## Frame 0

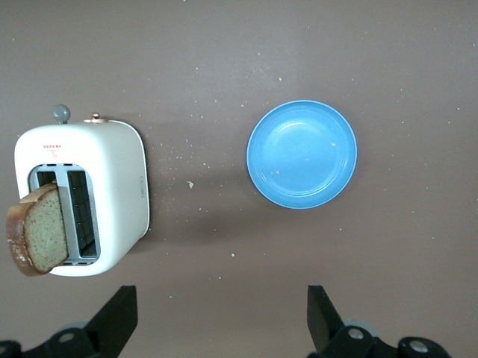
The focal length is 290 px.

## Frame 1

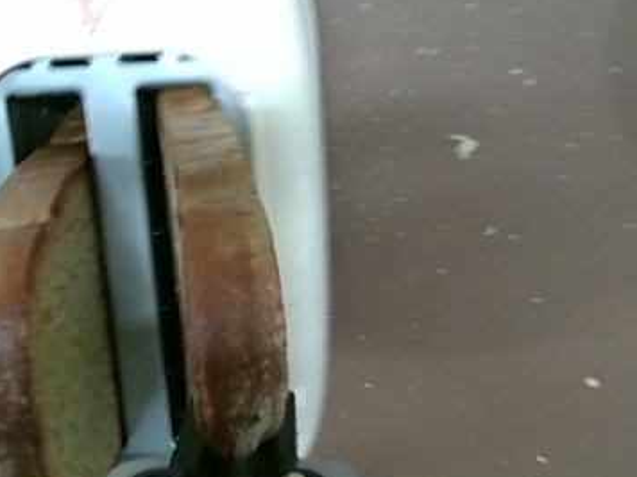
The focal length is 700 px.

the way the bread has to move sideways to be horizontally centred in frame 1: right.
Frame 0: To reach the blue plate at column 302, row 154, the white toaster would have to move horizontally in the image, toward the right.
